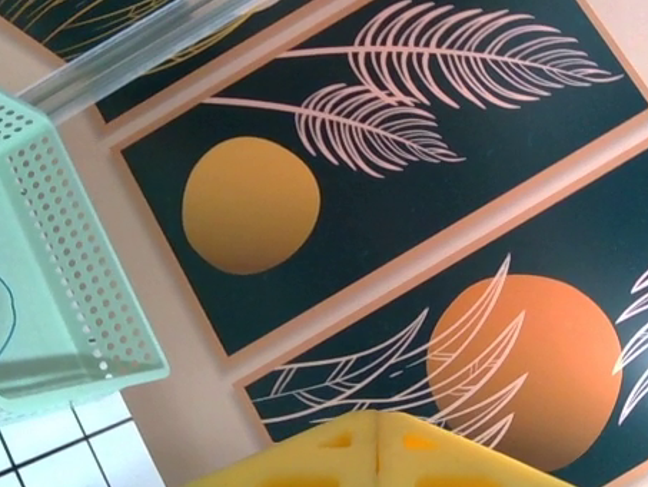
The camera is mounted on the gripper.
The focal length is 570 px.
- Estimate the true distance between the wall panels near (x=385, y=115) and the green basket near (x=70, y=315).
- ~43.6 cm
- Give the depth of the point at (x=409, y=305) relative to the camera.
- ~68.9 cm
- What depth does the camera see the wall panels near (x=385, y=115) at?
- ~71.7 cm
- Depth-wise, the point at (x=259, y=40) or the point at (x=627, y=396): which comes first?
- the point at (x=627, y=396)
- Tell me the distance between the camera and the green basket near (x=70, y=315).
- ~63.8 cm
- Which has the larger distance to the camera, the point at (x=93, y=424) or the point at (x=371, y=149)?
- the point at (x=371, y=149)
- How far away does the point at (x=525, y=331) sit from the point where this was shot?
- ~66.3 cm
